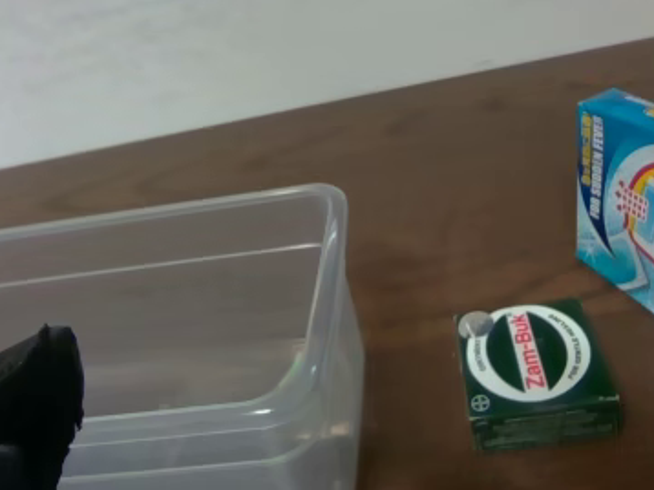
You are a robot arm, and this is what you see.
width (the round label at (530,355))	55 mm
